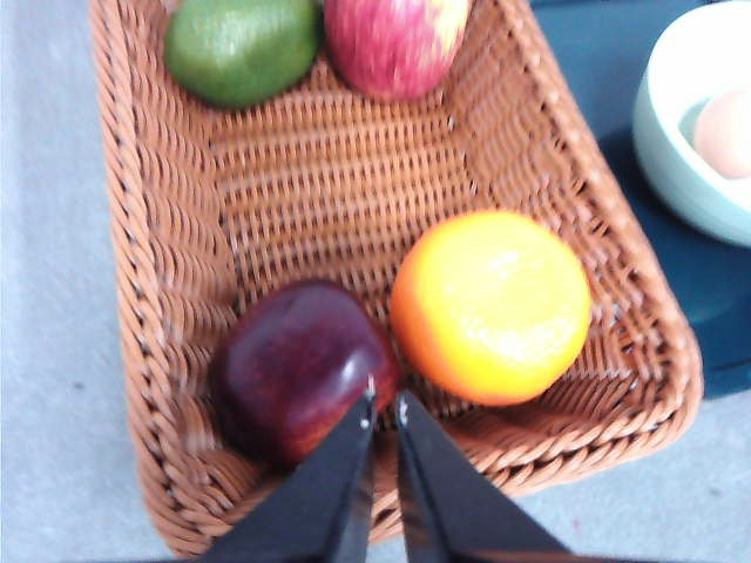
Query: If the camera pans left, does the orange located at <491, 299> leave the frame later or earlier than whatever is at the centre right now?
Result: Earlier
Query: Suppose the camera faces due south. Is the red apple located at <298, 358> on the west or east side of the orange located at <491, 299>?
Result: East
Query: If the image were flipped top to bottom before planning, on which side, right or left, would the egg located at <723, 123> appear?
Result: Right
Query: From the camera's viewpoint, would 'go right of the red apple' be a good hint for finding the egg located at <723, 123>?
Result: Yes
Query: If the camera's view of one object were obstructed by the other after lining them up, which would be getting obstructed, the egg located at <723, 123> or the red apple?
Result: The egg
